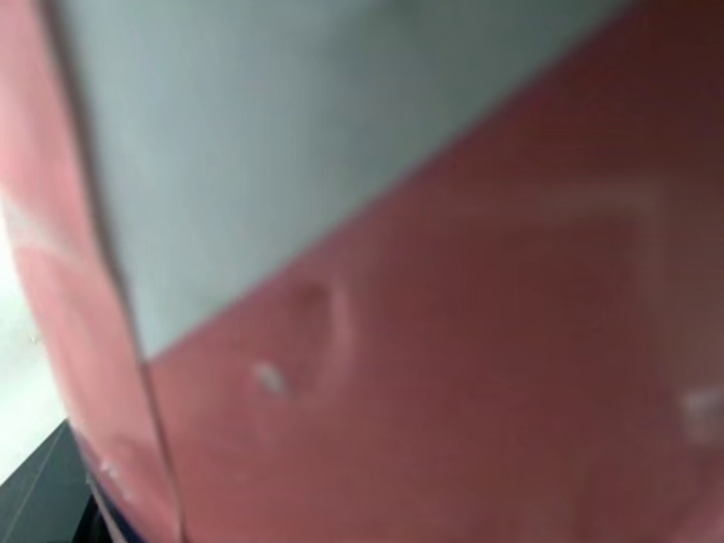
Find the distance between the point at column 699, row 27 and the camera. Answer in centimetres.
approximately 5.0 centimetres
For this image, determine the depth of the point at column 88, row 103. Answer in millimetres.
approximately 57 millimetres
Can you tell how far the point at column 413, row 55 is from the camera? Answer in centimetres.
approximately 5.1 centimetres
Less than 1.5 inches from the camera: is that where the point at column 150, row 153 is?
no
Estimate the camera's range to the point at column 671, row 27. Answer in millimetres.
approximately 50 millimetres
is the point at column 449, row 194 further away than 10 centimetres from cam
no
